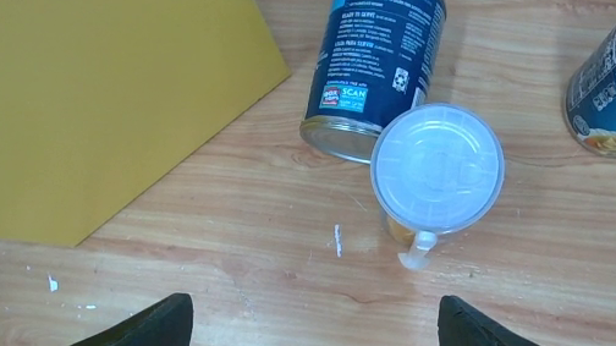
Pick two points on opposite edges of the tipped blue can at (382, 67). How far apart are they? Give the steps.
Physical size ≈ 7.8 cm
Edges: (319, 52), (430, 79)
Size in pixels = √((430 − 319)² + (79 − 52)²) = 114 px
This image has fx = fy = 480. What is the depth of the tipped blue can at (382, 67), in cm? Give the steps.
Distance from the camera = focal length × physical size ÷ size in pixels = 480 × 7.8 ÷ 114 = 32.8 cm
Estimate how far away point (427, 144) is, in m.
0.239
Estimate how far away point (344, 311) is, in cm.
37.9
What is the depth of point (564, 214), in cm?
36.5
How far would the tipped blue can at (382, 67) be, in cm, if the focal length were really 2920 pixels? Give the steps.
Distance from the camera = focal length × physical size ÷ size in pixels = 2920 × 7.8 ÷ 114 = 199.8 cm
